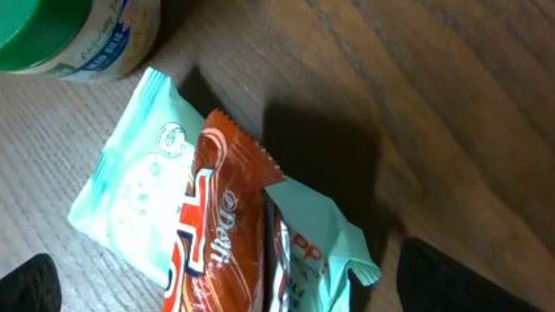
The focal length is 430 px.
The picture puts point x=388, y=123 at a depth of eighteen centimetres.
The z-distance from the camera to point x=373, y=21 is eighteen centimetres.
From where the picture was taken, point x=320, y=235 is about sixteen centimetres away.
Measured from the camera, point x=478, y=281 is eight centimetres away.
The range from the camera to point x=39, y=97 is twenty centimetres.
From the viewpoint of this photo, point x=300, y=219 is sixteen centimetres away.
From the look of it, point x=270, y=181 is fourteen centimetres from the camera.
